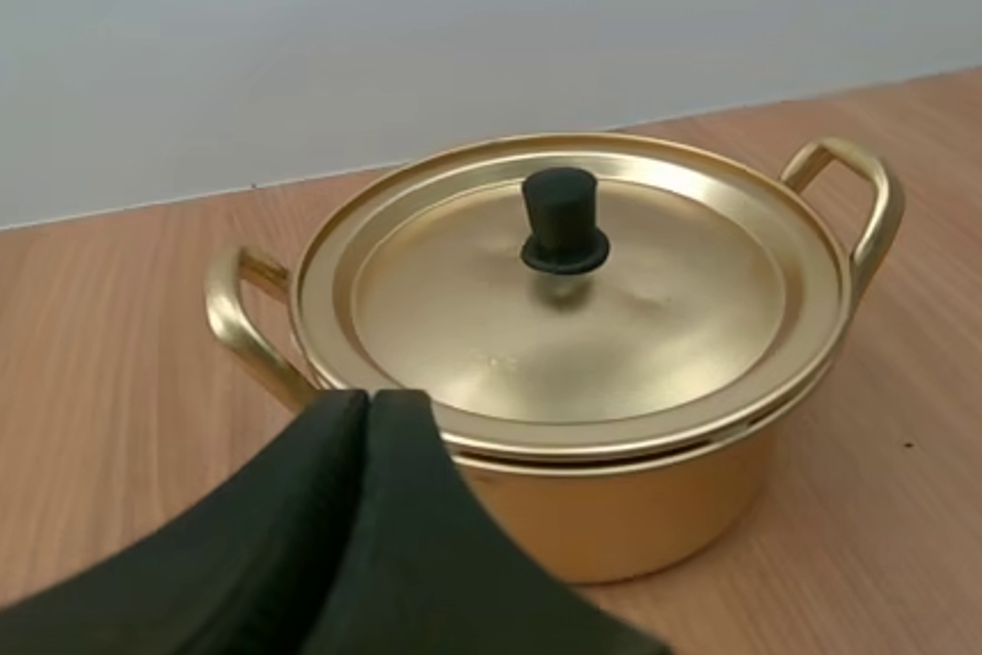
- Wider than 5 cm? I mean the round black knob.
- No.
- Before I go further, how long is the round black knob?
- I'd say 3.2 cm.
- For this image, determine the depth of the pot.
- It's about 25.5 cm away.
